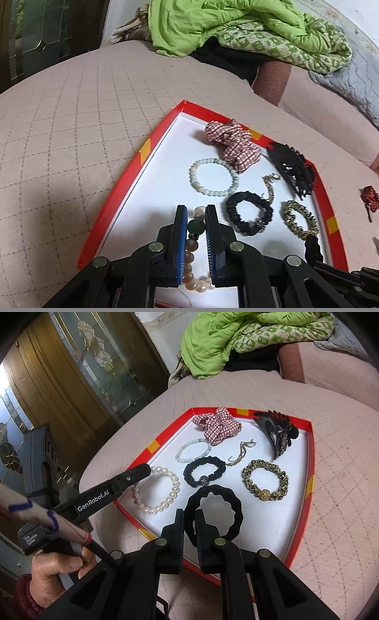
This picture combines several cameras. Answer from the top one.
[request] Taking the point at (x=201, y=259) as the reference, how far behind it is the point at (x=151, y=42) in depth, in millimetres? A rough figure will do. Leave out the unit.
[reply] 460
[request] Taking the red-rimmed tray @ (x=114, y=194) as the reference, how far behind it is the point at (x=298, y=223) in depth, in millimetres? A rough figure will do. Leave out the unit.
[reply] 63
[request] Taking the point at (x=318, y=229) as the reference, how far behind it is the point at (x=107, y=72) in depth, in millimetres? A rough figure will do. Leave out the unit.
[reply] 163
